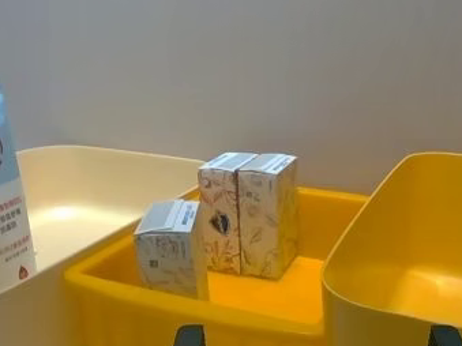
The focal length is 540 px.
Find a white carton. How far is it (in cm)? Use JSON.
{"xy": [266, 180], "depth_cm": 43.7}
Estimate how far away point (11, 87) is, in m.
0.650
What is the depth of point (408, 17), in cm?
44.6
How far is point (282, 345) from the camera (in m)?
0.284
